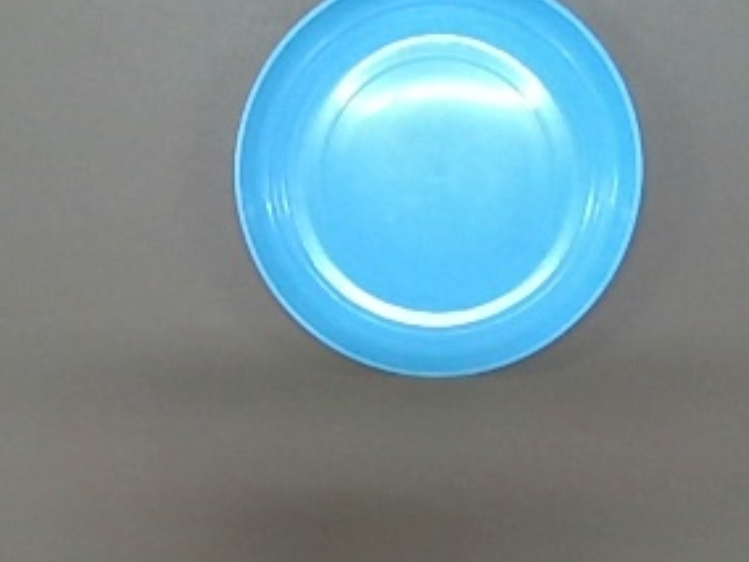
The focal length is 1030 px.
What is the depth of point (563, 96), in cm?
49.6
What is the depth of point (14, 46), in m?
0.52
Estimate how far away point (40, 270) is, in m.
0.54
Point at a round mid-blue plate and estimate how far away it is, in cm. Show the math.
Pixel: (441, 154)
Opposite edges: (236, 171), (642, 171)
Size in pixels = 642 - 236 = 406 px
Actual size ≈ 19.6 cm
Distance from the camera = focal length × actual size / size in pixels = 1030 × 19.6 / 406 = 49.7 cm
